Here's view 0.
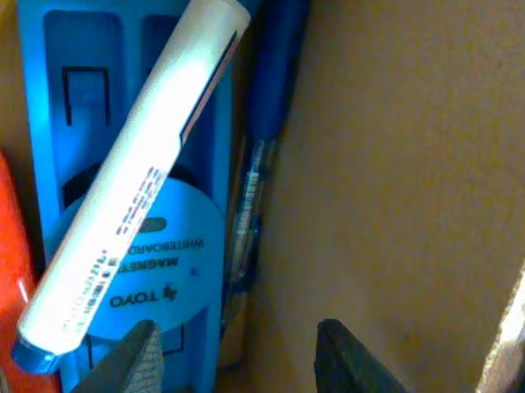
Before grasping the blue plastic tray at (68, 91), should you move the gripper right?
No.

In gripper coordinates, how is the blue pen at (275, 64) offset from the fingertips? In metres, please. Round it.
In the end effector's own frame, reaching the blue pen at (275, 64) takes a move of 0.01 m right, 0.05 m up and 0.06 m forward.

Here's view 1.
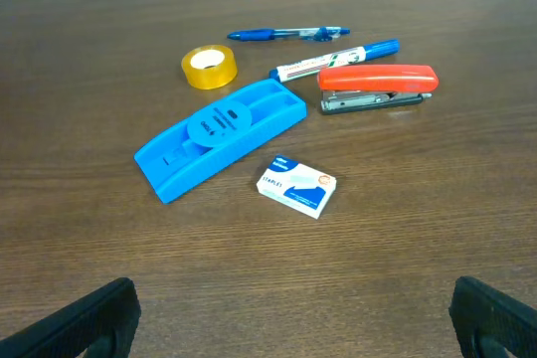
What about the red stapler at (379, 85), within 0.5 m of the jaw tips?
Yes.

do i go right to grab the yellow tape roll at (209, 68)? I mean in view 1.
No.

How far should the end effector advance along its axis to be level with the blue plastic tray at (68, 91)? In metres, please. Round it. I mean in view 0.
Along the gripper's pointing direction, the blue plastic tray at (68, 91) lies ahead of the fingertips by 0.04 m.

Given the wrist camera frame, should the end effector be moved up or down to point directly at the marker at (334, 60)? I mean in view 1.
To point straight at the marker at (334, 60), the robot's hand shifts in its camera picture up.

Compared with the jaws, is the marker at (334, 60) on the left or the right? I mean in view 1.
For alignment with the marker at (334, 60), the direction of travel is right.

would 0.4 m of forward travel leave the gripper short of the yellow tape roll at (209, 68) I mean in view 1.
No.

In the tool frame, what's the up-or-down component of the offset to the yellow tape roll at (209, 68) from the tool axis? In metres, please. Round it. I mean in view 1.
In tool coordinates, the vertical delta from the gripper's pointing axis to the yellow tape roll at (209, 68) is 0.03 m up.

